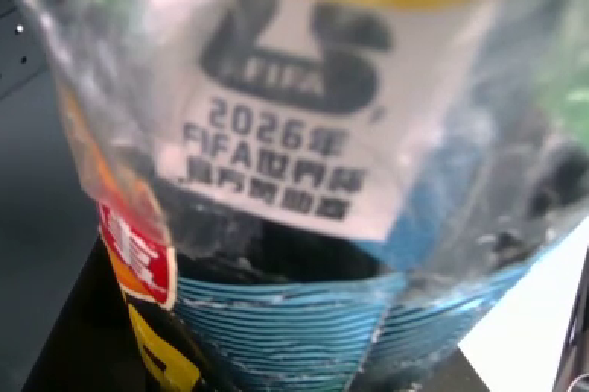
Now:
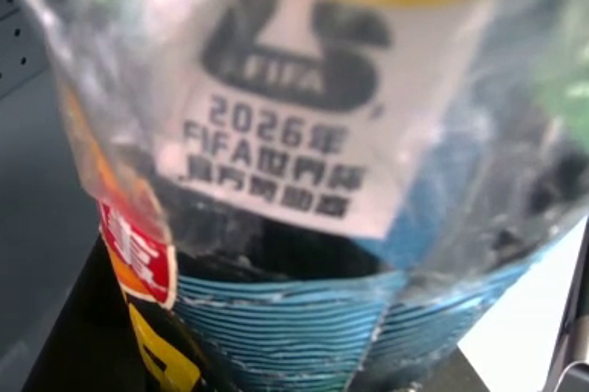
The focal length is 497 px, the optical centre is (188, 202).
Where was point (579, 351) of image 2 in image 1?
[586, 364]
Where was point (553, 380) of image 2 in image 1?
[560, 391]
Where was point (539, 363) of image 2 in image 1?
[545, 374]
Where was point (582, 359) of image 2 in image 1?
out of view
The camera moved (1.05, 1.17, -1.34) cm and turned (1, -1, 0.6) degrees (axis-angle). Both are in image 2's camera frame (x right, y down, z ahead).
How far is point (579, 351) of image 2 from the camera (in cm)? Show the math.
In image 1: (586, 364)
Lens distortion: too large to triangulate
Estimated depth ≈ 40.6 cm
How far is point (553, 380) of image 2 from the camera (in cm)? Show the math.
In image 1: (560, 391)
Lens distortion: too large to triangulate
Estimated depth ≈ 41.2 cm
